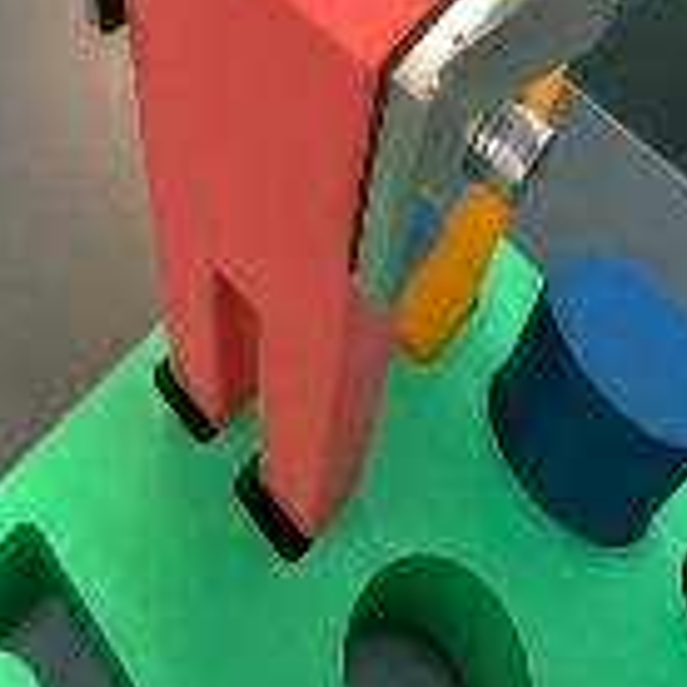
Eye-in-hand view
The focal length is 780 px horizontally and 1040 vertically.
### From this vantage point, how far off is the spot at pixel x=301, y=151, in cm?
About 12.9 cm.

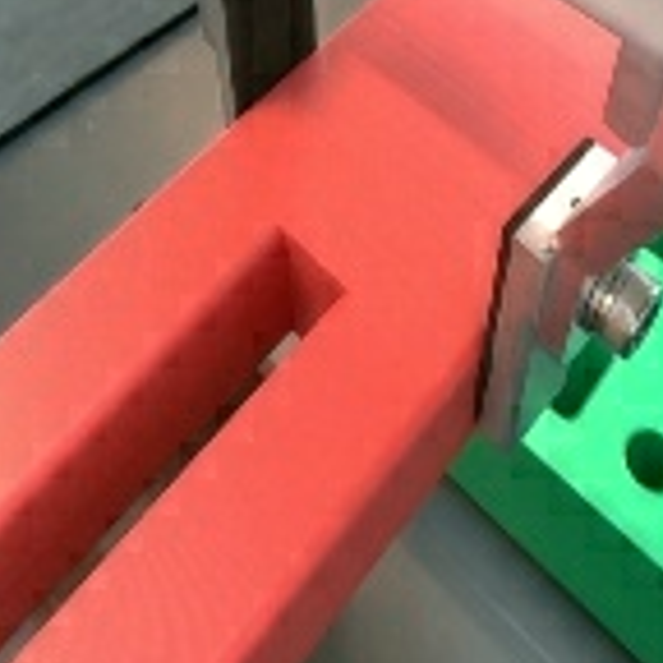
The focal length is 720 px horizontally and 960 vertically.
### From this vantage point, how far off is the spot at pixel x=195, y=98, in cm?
About 46.3 cm.

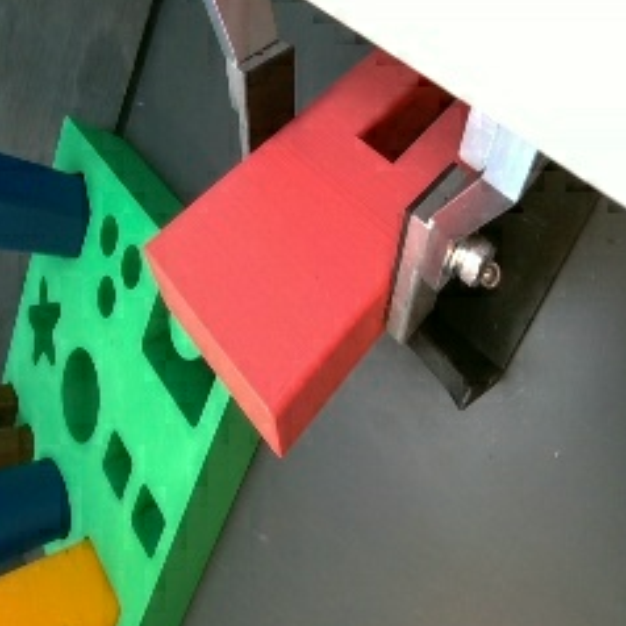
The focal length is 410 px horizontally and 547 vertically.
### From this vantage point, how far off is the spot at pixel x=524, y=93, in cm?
About 6.7 cm.

